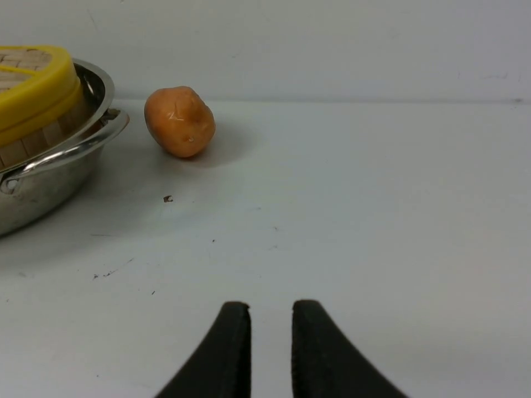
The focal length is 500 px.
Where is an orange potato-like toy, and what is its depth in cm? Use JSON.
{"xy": [178, 115], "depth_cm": 44.5}
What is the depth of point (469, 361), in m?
0.284
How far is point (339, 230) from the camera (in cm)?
38.3
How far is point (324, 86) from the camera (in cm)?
56.3
